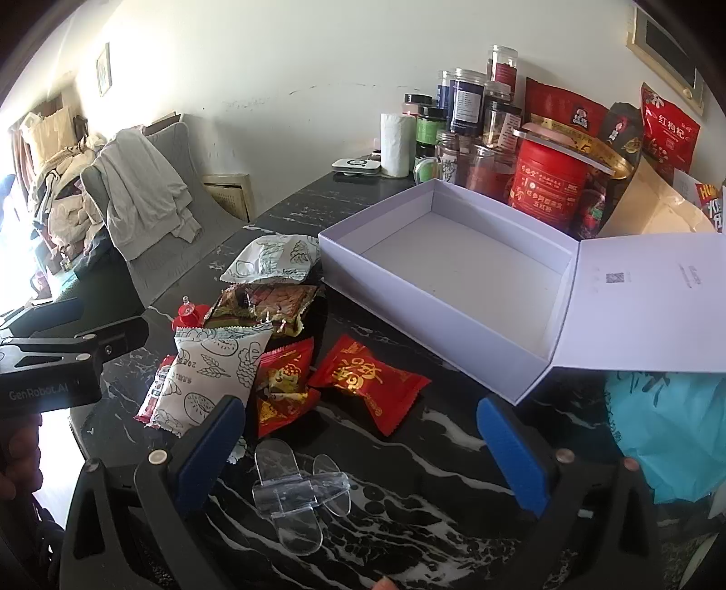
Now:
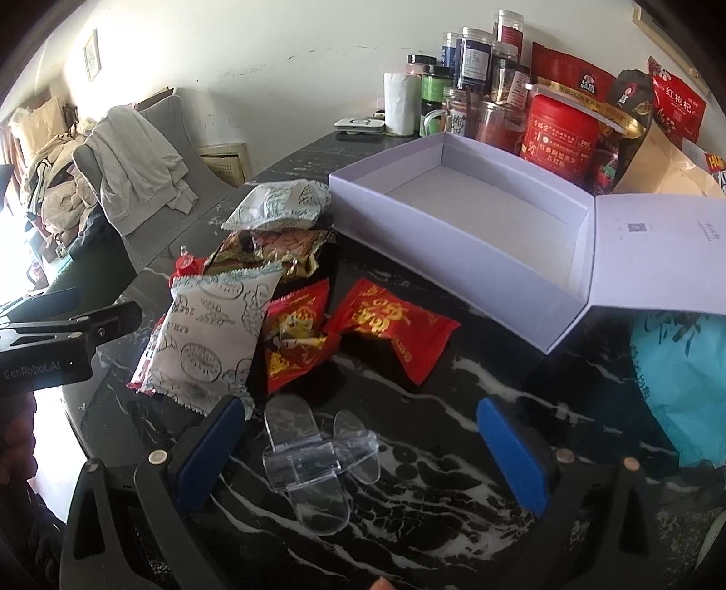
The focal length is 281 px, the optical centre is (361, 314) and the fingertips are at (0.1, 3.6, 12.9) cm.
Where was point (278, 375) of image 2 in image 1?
[267, 421]
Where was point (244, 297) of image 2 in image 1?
[238, 354]
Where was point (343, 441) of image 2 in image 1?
[320, 480]
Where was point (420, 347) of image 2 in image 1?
[391, 403]
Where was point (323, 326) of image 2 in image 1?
[308, 379]
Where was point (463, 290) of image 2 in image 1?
[436, 347]
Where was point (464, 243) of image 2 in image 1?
[436, 307]
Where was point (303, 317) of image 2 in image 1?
[289, 372]
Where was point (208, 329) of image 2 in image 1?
[207, 380]
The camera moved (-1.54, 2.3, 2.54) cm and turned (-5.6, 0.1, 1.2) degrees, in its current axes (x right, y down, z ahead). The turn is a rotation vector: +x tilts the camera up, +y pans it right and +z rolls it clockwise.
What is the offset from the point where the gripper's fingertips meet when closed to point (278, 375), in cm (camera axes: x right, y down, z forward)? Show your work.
In image 1: (267, 421)
Lens distortion: too large to triangulate
Depth by eye ~ 16.5 cm
Right of the camera ~ -5.1 cm
Down from the camera ~ 3.8 cm
Offset = (right, down, depth) - fingertips = (-5.1, 3.8, 16.5) - (0.1, 3.6, 12.9) = (-5.2, 0.2, 3.6) cm
Between the fingers? no
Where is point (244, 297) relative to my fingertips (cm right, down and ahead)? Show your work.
In image 1: (238, 354)
Lens distortion: too large to triangulate
Depth by eye ~ 16.2 cm
Right of the camera ~ -7.2 cm
Down from the camera ~ -1.0 cm
Offset = (right, down, depth) - fingertips = (-7.2, -1.0, 16.2) - (0.1, 3.6, 12.9) = (-7.3, -4.6, 3.3) cm
Between the fingers? no
